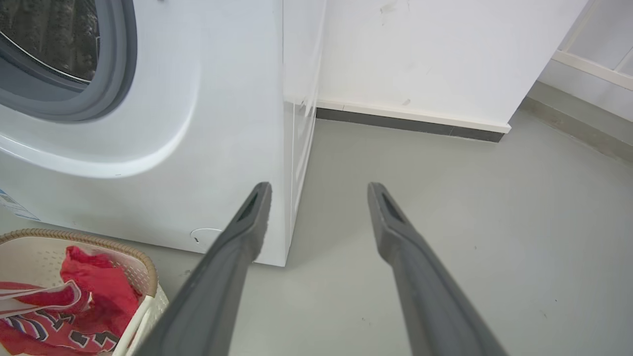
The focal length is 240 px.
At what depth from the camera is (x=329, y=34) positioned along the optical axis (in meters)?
0.724

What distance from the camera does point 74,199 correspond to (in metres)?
0.392

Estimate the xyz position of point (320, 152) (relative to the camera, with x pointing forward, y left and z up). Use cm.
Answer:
(78.8, -1.6, 7.5)

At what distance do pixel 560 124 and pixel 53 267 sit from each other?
1675 mm

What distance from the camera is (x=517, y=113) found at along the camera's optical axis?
1.057 metres

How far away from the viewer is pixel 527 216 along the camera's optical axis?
0.652m

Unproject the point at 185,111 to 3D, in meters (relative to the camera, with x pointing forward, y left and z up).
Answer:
(0.249, 0.133, 0.066)

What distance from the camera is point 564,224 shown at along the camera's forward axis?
641 millimetres

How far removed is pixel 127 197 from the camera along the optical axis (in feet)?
1.194

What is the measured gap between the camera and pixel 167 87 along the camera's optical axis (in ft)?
0.802

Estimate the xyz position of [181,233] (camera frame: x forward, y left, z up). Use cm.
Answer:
(42.8, 23.6, -10.3)

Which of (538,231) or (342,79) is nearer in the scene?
(538,231)

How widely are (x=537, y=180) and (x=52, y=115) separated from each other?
1.147 metres

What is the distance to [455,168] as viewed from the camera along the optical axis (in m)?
0.770

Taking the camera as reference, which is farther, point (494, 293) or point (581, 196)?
point (581, 196)

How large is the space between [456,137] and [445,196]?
0.326m

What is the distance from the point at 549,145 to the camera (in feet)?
2.986

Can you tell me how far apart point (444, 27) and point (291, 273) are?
29.76 inches

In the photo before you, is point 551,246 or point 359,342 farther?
point 551,246

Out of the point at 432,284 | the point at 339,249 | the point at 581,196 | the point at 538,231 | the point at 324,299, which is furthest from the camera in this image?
the point at 581,196

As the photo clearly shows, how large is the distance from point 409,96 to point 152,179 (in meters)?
0.773

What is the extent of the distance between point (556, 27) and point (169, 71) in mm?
944

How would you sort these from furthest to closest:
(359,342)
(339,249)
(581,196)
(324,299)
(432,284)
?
1. (581,196)
2. (339,249)
3. (324,299)
4. (359,342)
5. (432,284)
